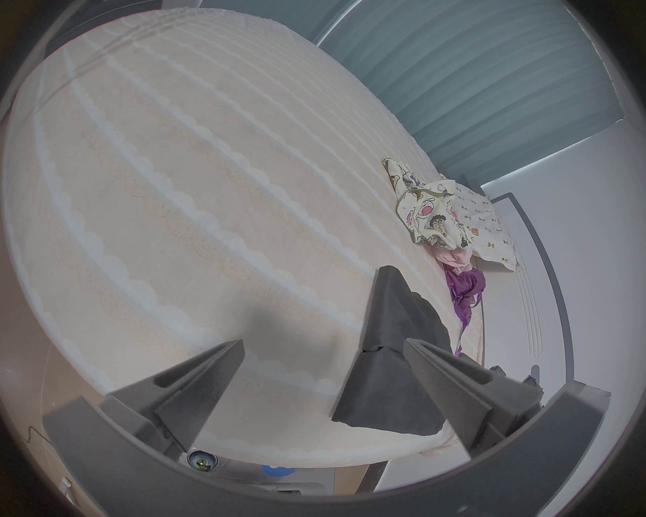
- The point at 178,227 — depth?
- 11.4 centimeters
- Estimate how far from the lens the point at 202,288 is.
- 11.4 centimeters
- The point at 226,288 is less than 5 centimeters from camera, true?
- No
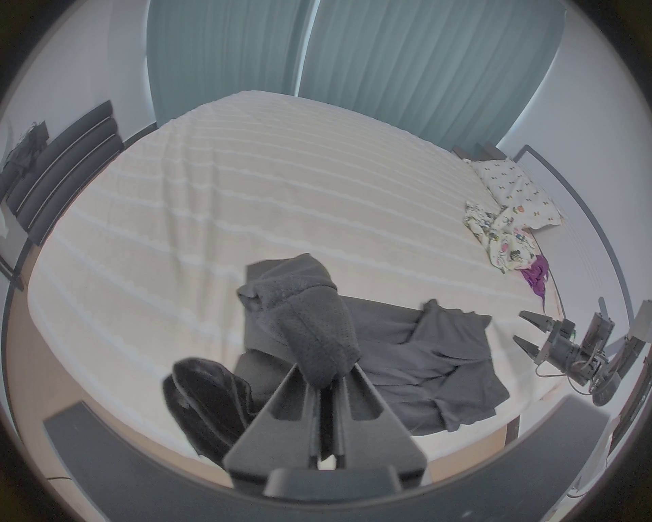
- The point at 403,265 — depth?
- 30.7 centimeters
- Estimate how far from the lens the point at 428,149 is.
- 83.0 centimeters
- The point at 225,360 is less than 9 centimeters from camera, true?
- No
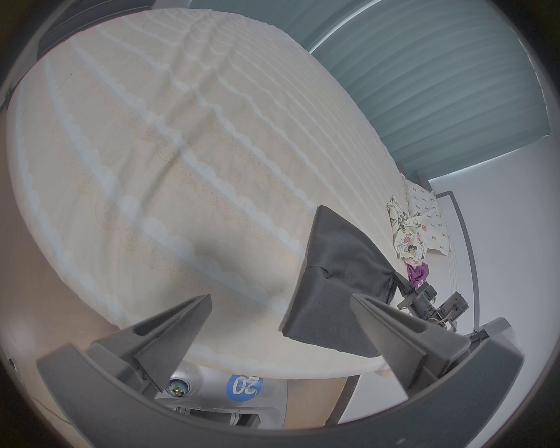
- The point at 188,257 — depth?
- 11.8 centimeters
- Estimate how far from the lens the point at 359,172 is.
- 41.0 centimeters
- The point at 214,260 is less than 20 centimeters from camera, true?
- Yes
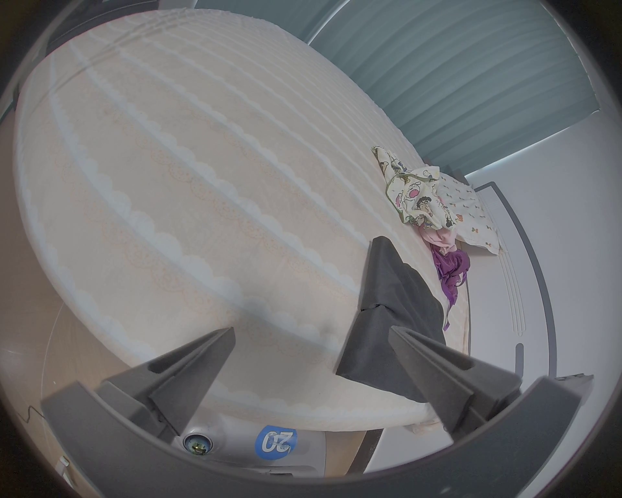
- The point at 248,364 — depth?
- 11.4 centimeters
- Estimate how far from the lens the point at 395,256 is.
- 23.6 centimeters
- The point at 279,307 is less than 36 centimeters from camera, true?
- Yes
